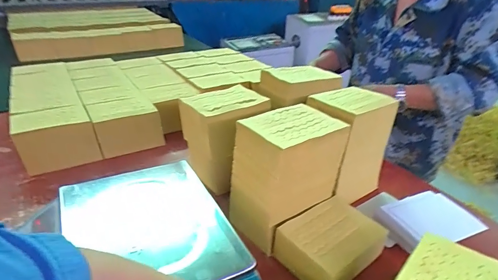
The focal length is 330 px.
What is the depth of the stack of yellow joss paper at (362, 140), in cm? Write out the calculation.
Edges: (351, 87), (351, 203)
Physical size ≈ 25.3 cm
Size in the image = 203 - 87 = 116 px
Depth = focal length · physical size / size in the image = 330 · 25.3 / 116 = 72.0 cm
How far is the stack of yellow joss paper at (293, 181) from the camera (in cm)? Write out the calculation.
Edges: (270, 110), (269, 255)
Physical size ≈ 26.9 cm
Size in the image = √((270 - 269)² + (255 - 110)²) = 145 px
Depth = focal length · physical size / size in the image = 330 · 26.9 / 145 = 61.2 cm
